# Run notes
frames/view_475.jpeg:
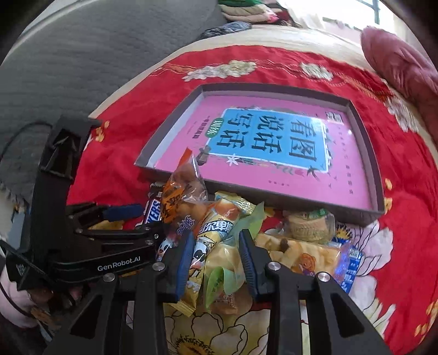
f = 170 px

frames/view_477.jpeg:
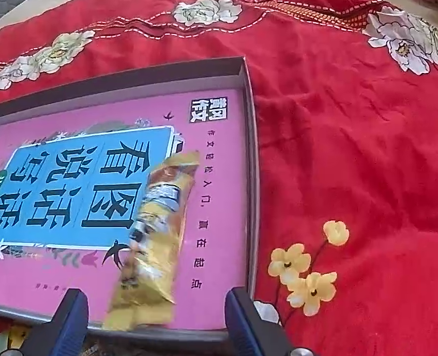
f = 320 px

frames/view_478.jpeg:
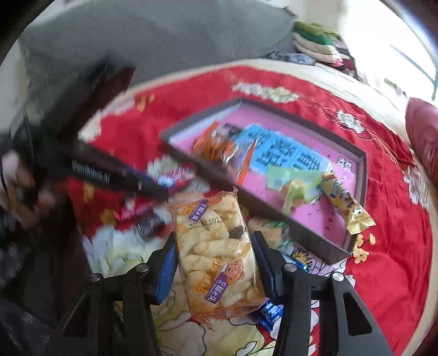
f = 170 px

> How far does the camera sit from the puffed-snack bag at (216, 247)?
9.4 centimetres
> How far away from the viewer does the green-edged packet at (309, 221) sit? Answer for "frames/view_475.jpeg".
12.0 centimetres
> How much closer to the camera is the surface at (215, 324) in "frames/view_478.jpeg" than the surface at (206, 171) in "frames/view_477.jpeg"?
10.3 centimetres
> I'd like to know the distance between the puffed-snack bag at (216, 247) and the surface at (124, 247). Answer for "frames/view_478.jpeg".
12.4 centimetres
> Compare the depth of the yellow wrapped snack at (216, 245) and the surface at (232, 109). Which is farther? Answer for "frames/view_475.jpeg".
The surface at (232, 109)
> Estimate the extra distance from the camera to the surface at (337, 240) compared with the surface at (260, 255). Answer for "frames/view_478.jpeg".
6.3 centimetres
